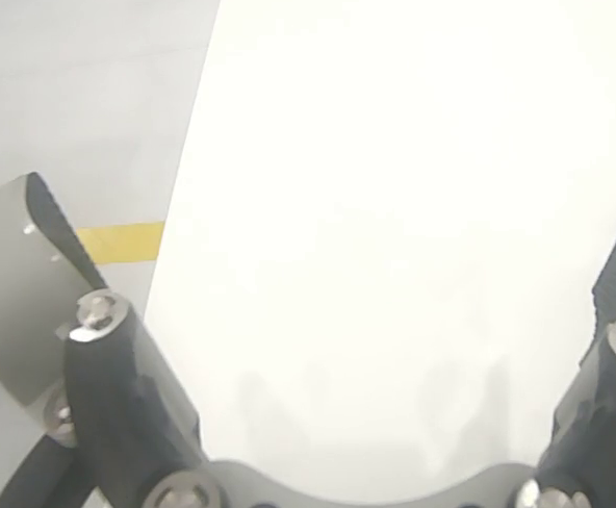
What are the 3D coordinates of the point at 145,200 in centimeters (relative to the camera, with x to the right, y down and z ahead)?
(-41.4, -13.9, 132.4)

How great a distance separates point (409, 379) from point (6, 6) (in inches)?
95.39

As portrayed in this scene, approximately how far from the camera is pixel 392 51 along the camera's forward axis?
1.224ft

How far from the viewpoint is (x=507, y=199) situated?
289 mm

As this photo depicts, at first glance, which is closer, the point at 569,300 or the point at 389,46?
the point at 569,300

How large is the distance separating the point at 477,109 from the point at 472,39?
0.248ft

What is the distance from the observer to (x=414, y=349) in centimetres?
26.6

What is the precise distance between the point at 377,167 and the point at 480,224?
7.9cm

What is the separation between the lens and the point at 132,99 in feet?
5.003

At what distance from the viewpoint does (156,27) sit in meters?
1.681

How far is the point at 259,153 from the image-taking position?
35.8 cm

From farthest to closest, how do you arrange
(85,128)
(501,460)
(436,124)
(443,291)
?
(85,128), (436,124), (443,291), (501,460)

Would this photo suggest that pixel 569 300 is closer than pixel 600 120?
Yes

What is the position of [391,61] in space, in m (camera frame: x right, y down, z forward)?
(0.064, -0.148, 0.368)

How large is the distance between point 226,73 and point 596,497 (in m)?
0.403

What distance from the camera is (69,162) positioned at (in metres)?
1.465

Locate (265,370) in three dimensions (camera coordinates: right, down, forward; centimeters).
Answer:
(-2.2, 6.2, 28.3)

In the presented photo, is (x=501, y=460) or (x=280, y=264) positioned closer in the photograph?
(x=501, y=460)

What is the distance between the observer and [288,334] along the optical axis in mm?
289

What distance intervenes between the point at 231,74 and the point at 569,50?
0.266m

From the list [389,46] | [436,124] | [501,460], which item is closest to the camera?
[501,460]

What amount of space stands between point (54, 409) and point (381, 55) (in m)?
0.353

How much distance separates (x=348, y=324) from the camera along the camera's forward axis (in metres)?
0.282
